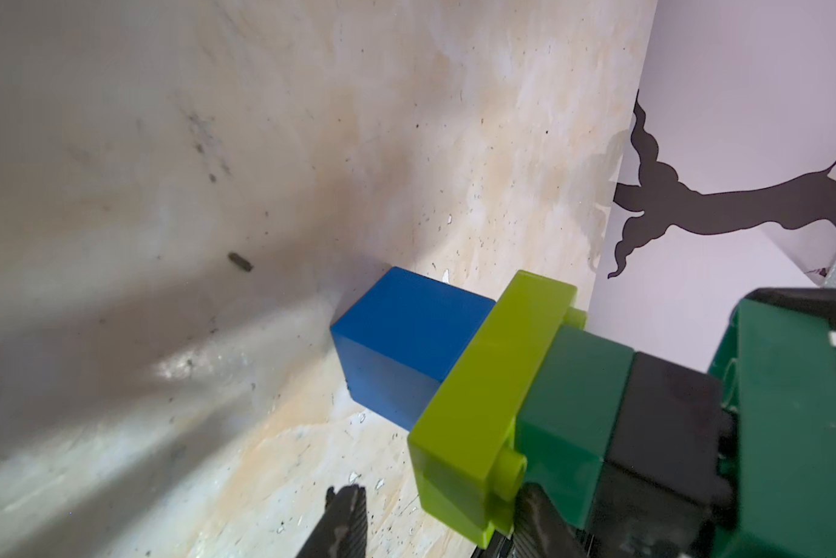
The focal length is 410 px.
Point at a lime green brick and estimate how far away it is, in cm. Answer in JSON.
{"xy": [469, 464], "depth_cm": 8.4}
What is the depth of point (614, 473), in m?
0.08
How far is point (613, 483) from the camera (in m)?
0.08
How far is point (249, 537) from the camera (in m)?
0.11
